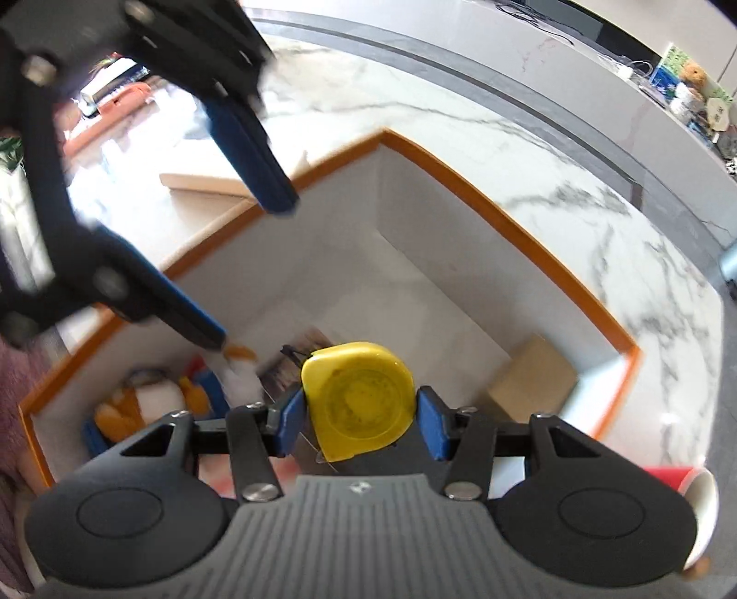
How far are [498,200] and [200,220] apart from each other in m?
0.314

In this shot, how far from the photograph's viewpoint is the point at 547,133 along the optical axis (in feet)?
3.506

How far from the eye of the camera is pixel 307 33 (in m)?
1.364

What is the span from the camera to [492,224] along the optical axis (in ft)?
0.633

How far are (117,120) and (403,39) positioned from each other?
1563mm

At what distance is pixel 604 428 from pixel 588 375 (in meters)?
0.071

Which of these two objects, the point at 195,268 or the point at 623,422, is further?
the point at 623,422

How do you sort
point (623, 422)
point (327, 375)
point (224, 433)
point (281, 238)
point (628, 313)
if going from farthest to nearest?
point (628, 313)
point (623, 422)
point (281, 238)
point (327, 375)
point (224, 433)

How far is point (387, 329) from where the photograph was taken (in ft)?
0.875

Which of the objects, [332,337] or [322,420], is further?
[332,337]

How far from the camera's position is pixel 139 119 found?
390mm

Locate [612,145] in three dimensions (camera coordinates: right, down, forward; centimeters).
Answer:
(111.3, -74.3, 109.8)

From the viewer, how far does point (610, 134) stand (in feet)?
3.616

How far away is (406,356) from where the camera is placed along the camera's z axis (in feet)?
0.847

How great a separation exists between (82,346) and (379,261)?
0.758 feet

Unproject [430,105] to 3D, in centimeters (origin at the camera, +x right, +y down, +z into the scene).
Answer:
(9.1, -28.3, 40.4)

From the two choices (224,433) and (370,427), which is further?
(370,427)

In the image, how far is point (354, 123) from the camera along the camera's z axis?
0.377 meters

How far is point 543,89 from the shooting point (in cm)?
117.7

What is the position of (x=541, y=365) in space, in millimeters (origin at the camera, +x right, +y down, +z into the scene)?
(119, 36, 206)

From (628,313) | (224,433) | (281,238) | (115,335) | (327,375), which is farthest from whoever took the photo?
(628,313)

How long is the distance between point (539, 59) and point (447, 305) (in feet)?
5.082

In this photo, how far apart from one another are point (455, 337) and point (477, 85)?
1.391 m
